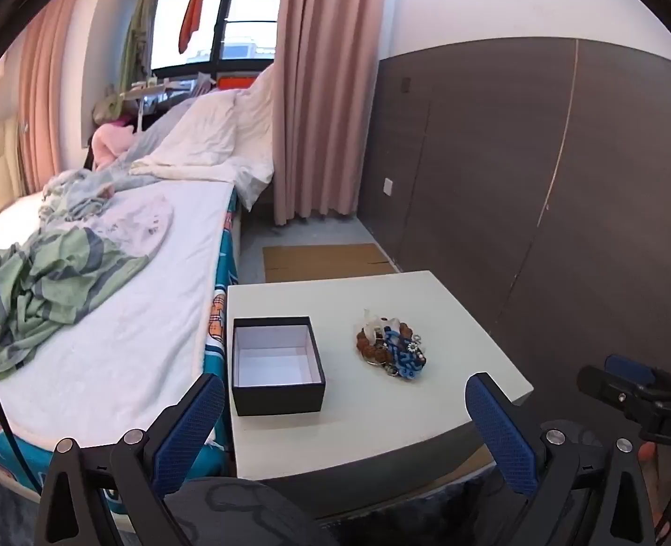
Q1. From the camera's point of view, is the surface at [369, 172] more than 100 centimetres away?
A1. yep

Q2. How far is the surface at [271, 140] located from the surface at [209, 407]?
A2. 178.5 centimetres

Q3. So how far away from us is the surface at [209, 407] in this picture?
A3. 8.8 centimetres

